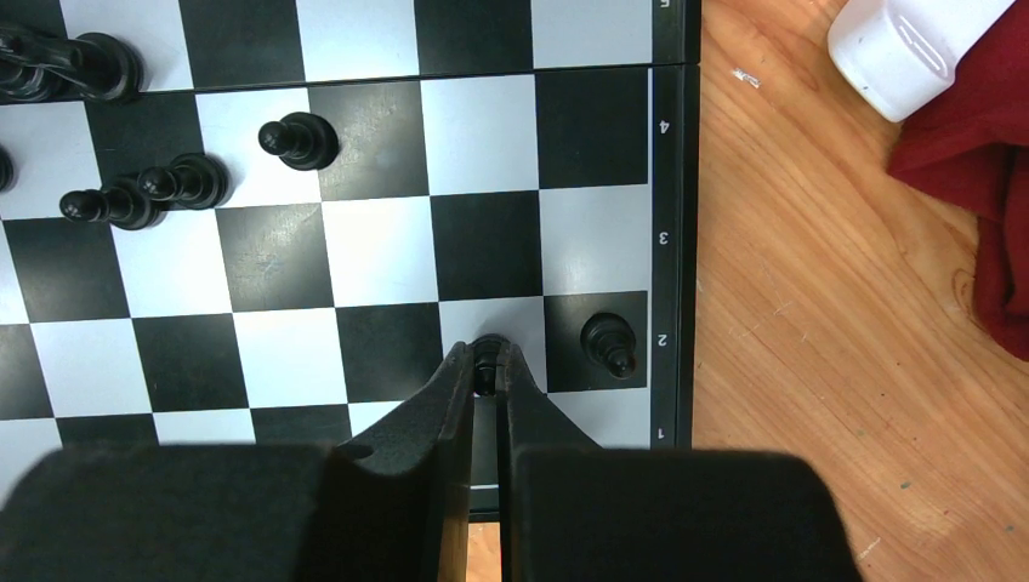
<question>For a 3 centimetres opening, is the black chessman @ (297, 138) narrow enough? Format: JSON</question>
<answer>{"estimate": true}</answer>
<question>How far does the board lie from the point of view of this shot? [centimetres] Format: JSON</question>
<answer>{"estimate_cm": 15.8}</answer>
